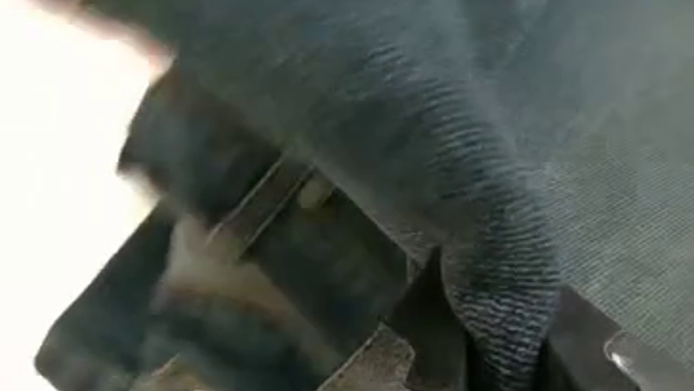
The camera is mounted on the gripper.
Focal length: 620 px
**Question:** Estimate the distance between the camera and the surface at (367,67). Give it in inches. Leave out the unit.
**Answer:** 3.6

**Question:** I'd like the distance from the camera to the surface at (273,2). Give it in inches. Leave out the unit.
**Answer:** 3.7

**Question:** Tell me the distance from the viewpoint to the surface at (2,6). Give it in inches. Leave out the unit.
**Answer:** 10.7

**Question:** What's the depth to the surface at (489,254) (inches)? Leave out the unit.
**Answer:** 3.3

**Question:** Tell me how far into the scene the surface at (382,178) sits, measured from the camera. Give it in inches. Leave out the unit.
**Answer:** 3.6

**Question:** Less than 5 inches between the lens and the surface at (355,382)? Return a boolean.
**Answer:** true

